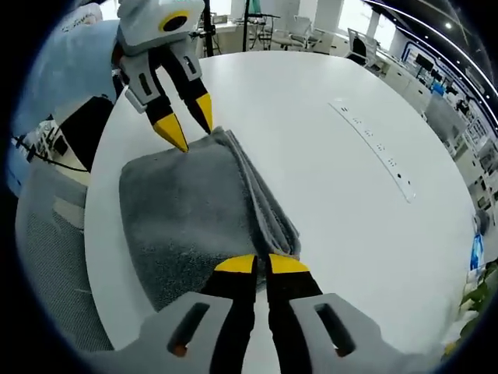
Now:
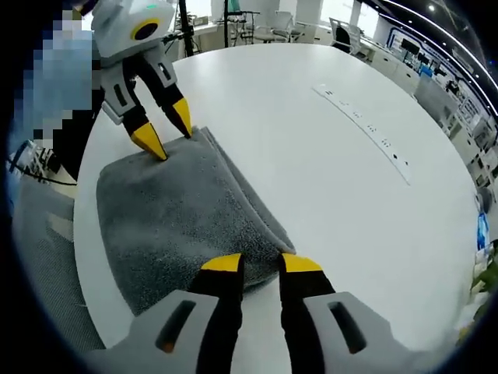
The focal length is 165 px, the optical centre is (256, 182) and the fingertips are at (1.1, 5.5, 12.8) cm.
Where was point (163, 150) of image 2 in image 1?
[186, 143]
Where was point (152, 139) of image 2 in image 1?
[175, 130]
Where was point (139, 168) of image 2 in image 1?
[164, 166]
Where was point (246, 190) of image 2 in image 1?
[264, 193]
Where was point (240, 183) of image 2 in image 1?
[259, 186]
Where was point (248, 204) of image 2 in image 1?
[265, 206]
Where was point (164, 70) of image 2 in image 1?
[189, 64]
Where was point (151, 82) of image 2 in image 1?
[176, 74]
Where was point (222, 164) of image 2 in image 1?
[243, 166]
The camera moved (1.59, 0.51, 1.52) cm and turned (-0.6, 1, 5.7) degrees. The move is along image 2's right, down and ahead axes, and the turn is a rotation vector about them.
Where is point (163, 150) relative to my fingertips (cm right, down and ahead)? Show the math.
Same point in image 1: (186, 143)
Lens distortion: too large to triangulate
Estimated depth ≈ 15.6 cm
Right of the camera ≈ -10.1 cm
Down from the camera ≈ -3.4 cm
Offset = (right, down, depth) − fingertips = (-10.1, -3.4, 15.6) − (1.1, 5.5, 12.8) = (-11.2, -8.9, 2.8) cm
Between the fingers? no
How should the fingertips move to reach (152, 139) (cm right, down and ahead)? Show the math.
Same point in image 1: (175, 130)
Lens distortion: too large to triangulate
Estimated depth ≈ 14.0 cm
Right of the camera ≈ -10.8 cm
Down from the camera ≈ -4.4 cm
Offset = (right, down, depth) − fingertips = (-10.8, -4.4, 14.0) − (1.1, 5.5, 12.8) = (-11.9, -9.9, 1.2) cm
Between the fingers? no
